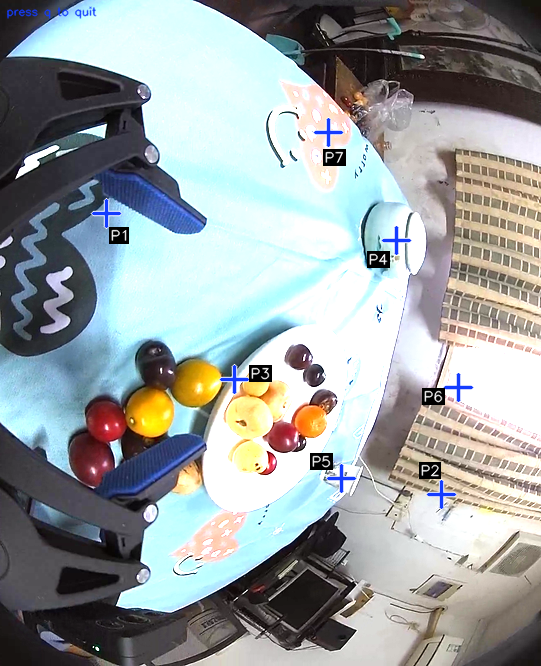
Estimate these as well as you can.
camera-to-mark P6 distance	889 mm
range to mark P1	122 mm
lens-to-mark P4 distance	342 mm
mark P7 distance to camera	242 mm
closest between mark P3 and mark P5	mark P3
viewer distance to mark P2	767 mm
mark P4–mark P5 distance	477 mm
